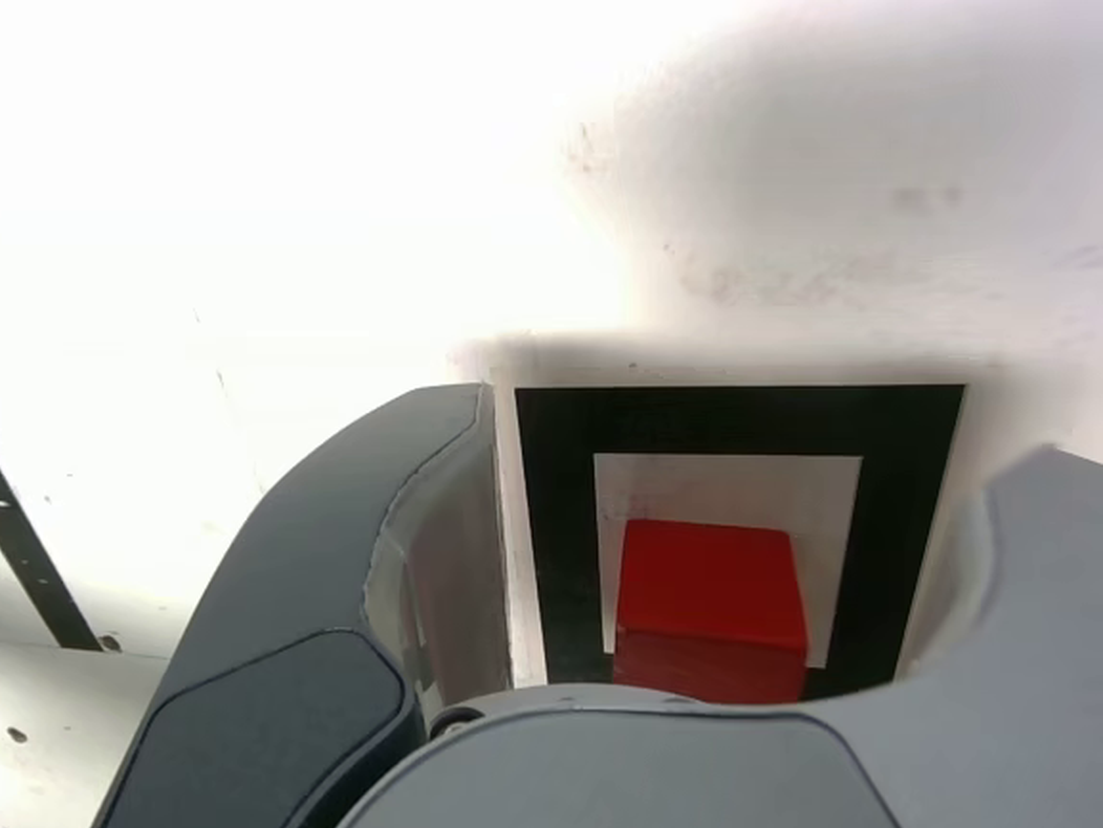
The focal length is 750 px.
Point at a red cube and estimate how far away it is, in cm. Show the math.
Pixel: (710, 630)
Opposite edges: (617, 606), (804, 620)
Size in the image = √((804 - 617)² + (620 - 606)²) = 188 px
Real size ≈ 4.0 cm
Distance = focal length · real size / size in the image = 750 · 4.0 / 188 = 16.0 cm
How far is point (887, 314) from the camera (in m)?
0.152
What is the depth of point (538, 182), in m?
0.153
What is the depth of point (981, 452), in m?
0.163
